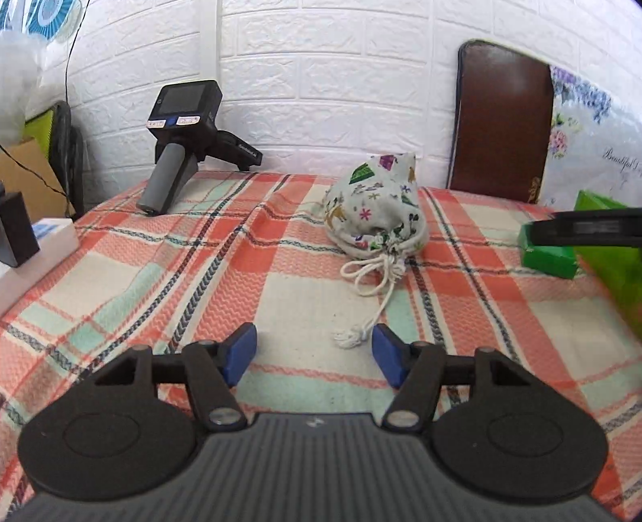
1. What is the depth value of the plaid cloth located at column 160, row 282?
Seen from the camera, the plaid cloth located at column 160, row 282 lies at a depth of 20.2cm.
2. What is the direct line distance between point column 422, row 84 and the plaid cloth located at column 160, row 282?
The distance of point column 422, row 84 from the plaid cloth located at column 160, row 282 is about 42.4cm.
3. Can you tell how far the patterned drawstring pouch located at column 374, row 211 is from the camera?
The distance from the camera to the patterned drawstring pouch located at column 374, row 211 is 20.5cm.
4. how much deeper in the frame is point column 250, row 390 than point column 181, row 360
The front-to-back separation from point column 181, row 360 back to point column 250, row 390 is 4.4cm.
5. Answer this for the image: point column 422, row 84 closer to the camera than point column 345, row 223?
No.
6. How far is point column 442, row 55 from where the picture was taken?
The camera sees point column 442, row 55 at a depth of 34.4cm.
